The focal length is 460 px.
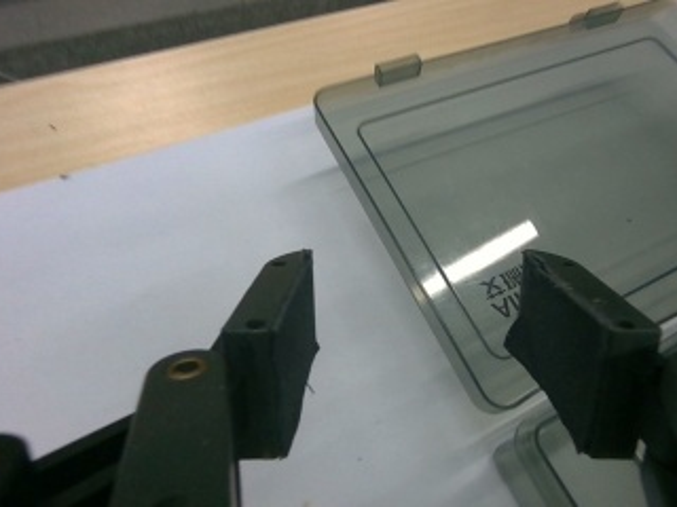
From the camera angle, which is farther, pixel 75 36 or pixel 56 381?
pixel 75 36

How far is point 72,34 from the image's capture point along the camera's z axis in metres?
1.271

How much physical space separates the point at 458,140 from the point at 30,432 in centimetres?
20.3

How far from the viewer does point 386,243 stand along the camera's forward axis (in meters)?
0.182

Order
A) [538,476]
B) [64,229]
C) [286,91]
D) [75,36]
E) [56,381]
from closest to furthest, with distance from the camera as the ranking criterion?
1. [538,476]
2. [56,381]
3. [64,229]
4. [286,91]
5. [75,36]

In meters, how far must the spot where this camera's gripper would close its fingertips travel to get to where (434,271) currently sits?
0.071

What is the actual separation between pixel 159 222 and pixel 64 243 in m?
0.037

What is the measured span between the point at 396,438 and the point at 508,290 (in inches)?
2.79

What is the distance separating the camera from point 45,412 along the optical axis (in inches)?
6.30

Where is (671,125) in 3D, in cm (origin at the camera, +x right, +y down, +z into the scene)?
(17.5, -6.7, 22.3)

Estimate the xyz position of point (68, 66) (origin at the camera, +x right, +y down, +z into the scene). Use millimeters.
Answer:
(-677, -474, 1213)

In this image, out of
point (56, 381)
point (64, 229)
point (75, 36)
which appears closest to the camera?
point (56, 381)

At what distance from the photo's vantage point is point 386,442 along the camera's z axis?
153 millimetres

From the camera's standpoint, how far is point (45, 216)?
0.651ft

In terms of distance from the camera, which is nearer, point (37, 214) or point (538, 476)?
point (538, 476)

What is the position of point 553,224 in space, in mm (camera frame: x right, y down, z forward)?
(94, -13, 193)

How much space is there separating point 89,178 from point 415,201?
5.59 inches

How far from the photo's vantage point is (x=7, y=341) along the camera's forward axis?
0.566 feet

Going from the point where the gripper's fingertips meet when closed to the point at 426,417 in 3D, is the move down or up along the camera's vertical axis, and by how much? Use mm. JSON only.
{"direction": "down", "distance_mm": 51}

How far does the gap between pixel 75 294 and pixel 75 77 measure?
153mm

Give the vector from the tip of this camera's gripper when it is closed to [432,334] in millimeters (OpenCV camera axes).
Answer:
(15, 24, 60)

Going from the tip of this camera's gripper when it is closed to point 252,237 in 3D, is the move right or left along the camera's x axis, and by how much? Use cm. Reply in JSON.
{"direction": "left", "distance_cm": 5.5}

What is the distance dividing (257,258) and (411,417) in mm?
85

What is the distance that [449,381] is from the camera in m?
0.162

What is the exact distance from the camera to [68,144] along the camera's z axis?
245 millimetres

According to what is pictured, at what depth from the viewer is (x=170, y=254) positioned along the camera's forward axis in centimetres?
18.9

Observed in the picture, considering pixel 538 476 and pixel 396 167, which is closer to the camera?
pixel 538 476
